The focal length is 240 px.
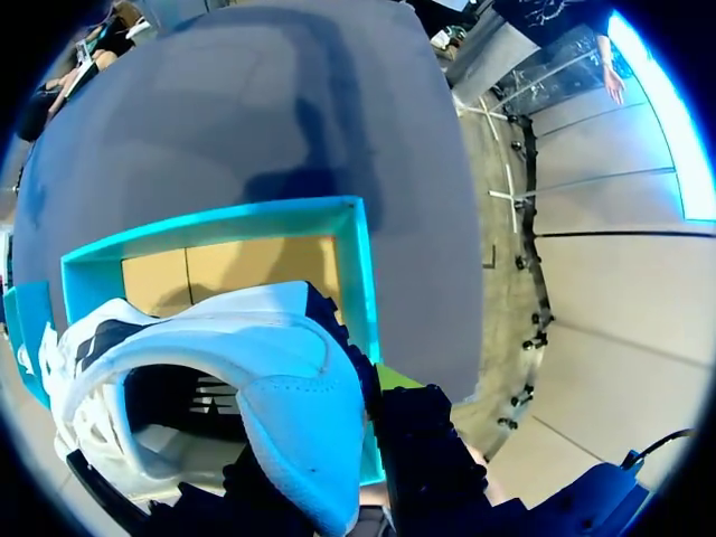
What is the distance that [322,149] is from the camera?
0.296m

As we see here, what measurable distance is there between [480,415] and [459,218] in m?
1.701

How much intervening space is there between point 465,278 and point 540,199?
137.0 centimetres

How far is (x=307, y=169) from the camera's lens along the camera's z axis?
0.294 meters

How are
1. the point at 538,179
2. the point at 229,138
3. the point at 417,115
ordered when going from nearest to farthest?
the point at 229,138 < the point at 417,115 < the point at 538,179

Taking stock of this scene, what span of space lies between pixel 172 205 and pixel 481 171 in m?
1.485

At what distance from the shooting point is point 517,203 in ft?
4.094

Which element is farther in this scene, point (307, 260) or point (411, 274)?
point (411, 274)

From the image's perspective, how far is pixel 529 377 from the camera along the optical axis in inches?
56.39

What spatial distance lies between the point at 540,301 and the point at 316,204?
1877 millimetres

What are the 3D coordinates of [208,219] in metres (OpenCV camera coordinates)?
(-0.111, -0.041, 0.151)

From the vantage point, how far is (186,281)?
26.7 centimetres

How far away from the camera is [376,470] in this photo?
0.651ft

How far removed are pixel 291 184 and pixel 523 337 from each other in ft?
5.820

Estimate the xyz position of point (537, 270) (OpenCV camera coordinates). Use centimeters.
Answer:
(130.5, -2.5, 134.0)

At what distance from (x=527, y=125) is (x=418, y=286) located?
1.903 m

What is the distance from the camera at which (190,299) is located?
0.883 feet

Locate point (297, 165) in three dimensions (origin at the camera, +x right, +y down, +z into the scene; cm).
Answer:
(-8.0, -14.8, 29.1)

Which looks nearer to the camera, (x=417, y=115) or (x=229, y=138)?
(x=229, y=138)

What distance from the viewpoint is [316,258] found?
301mm

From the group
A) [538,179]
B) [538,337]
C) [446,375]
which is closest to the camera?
[446,375]

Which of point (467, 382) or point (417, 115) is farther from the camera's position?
point (467, 382)

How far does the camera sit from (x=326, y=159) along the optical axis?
0.978ft
